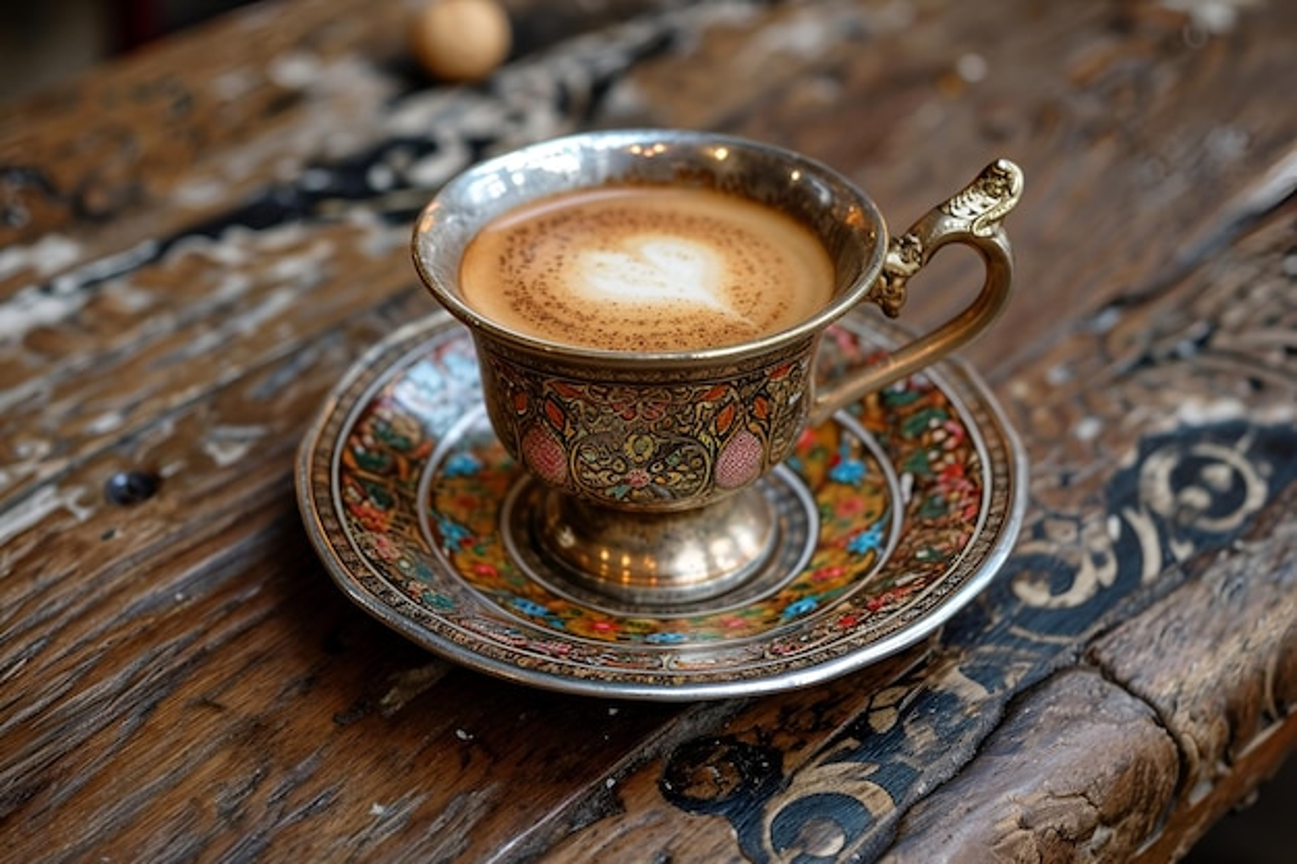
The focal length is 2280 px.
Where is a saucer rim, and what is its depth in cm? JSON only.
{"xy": [643, 684], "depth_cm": 39.0}
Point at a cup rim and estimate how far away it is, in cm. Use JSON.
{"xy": [643, 141], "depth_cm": 46.6}
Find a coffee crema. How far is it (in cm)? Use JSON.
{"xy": [647, 268], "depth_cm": 44.4}
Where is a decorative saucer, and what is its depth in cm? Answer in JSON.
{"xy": [757, 637], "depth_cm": 41.7}
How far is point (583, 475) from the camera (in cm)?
42.2
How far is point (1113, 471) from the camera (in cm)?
48.2
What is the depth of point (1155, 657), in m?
0.432
